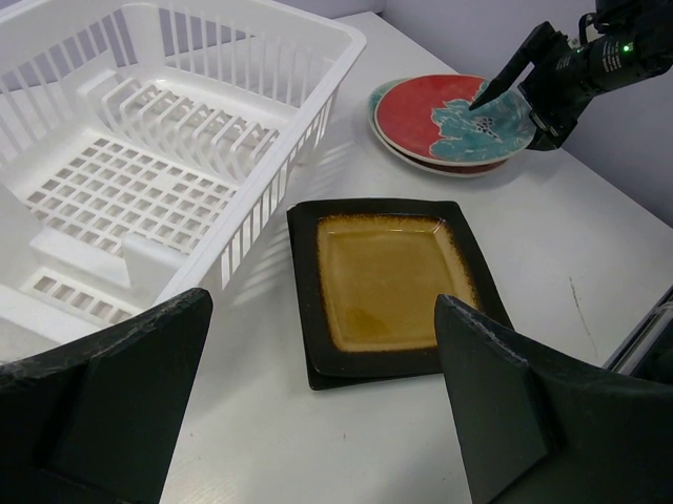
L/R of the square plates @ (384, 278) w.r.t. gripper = right
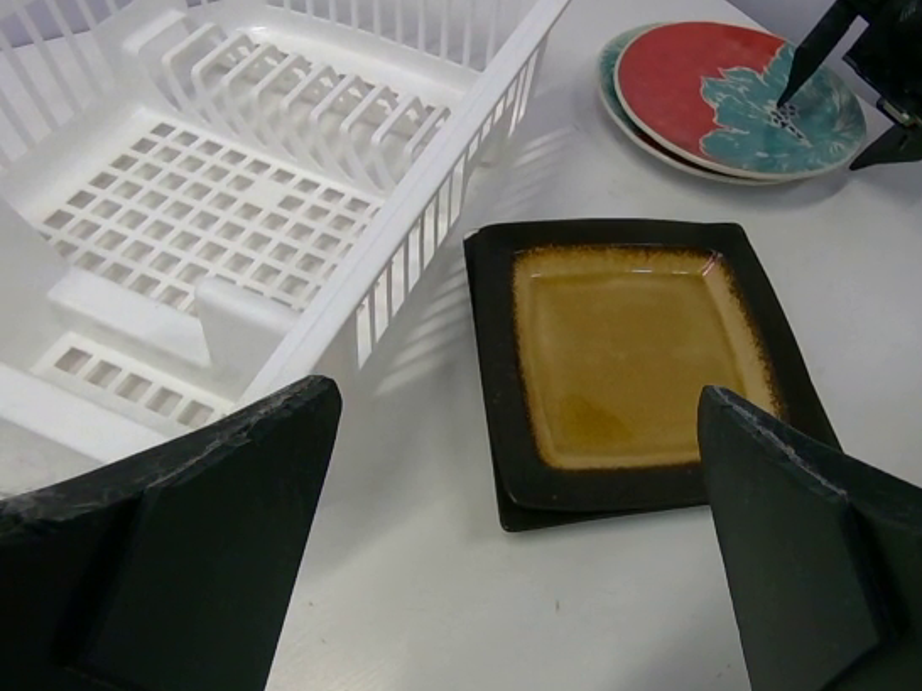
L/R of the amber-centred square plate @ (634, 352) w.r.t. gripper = right
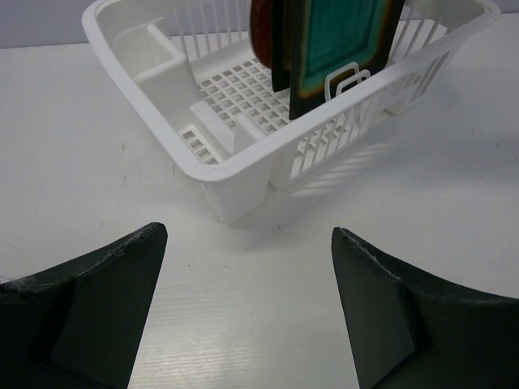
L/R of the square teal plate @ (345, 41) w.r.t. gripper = right
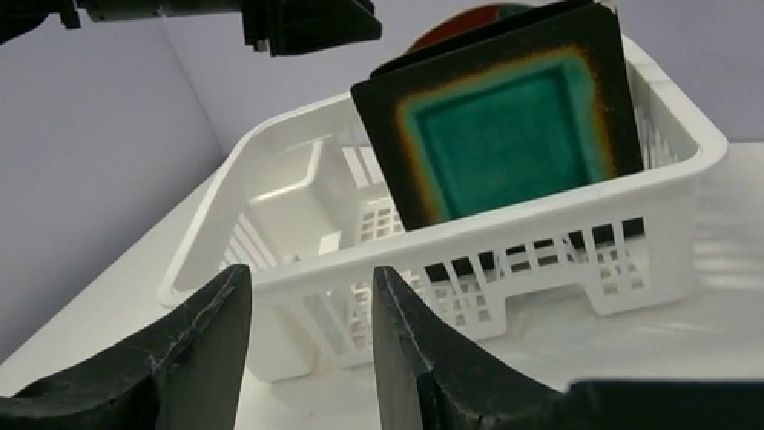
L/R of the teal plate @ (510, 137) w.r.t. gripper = right
